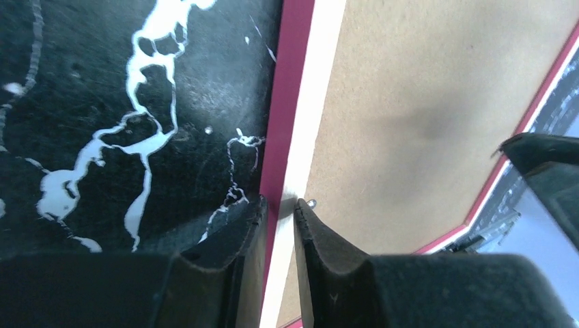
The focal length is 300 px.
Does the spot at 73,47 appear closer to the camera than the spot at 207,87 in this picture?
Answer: Yes
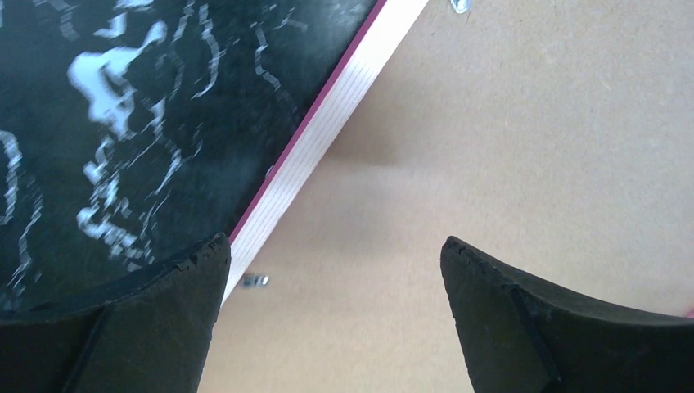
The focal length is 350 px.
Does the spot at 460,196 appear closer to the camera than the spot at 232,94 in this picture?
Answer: No
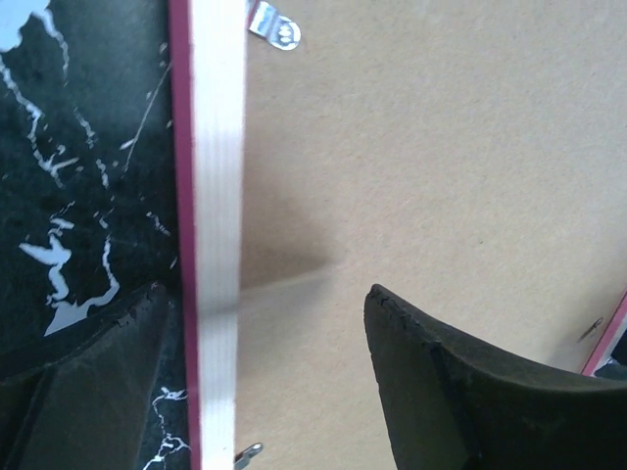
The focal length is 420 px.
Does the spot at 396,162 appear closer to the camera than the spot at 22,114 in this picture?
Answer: No
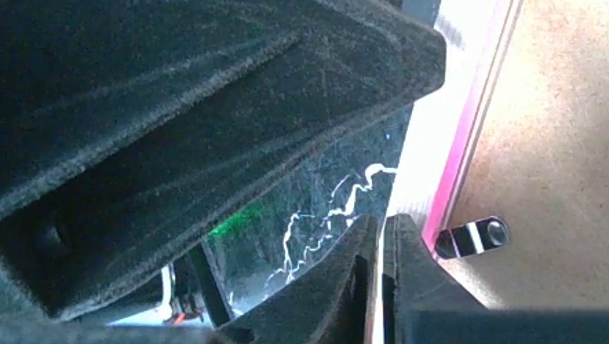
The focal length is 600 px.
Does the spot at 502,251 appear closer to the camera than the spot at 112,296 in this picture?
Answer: No
